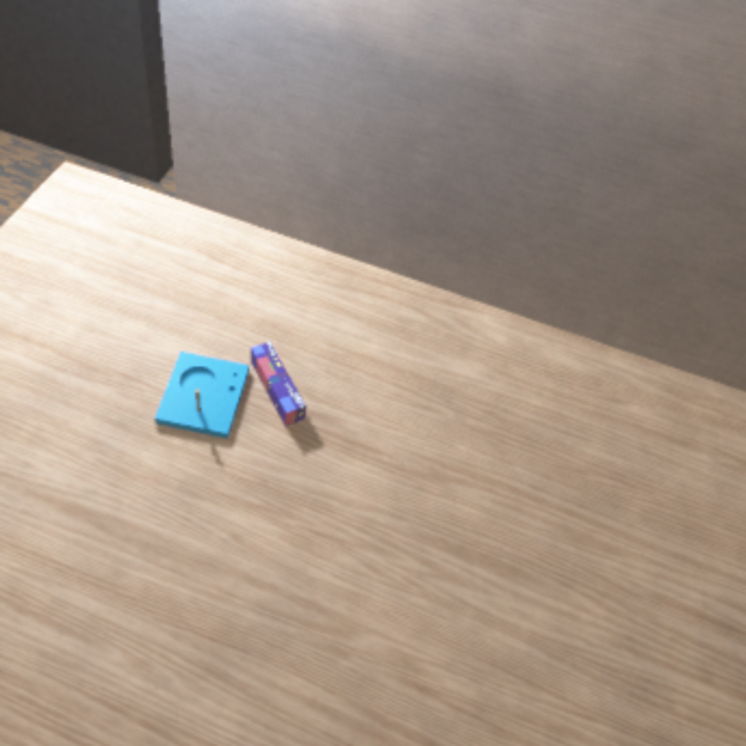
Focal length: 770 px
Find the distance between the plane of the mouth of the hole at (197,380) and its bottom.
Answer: 0.5 centimeters
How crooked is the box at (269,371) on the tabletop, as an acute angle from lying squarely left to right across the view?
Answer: 61 deg
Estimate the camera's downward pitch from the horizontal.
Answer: 53 deg
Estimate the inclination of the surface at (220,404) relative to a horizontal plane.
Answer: 1 deg
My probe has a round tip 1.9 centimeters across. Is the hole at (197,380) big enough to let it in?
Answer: yes
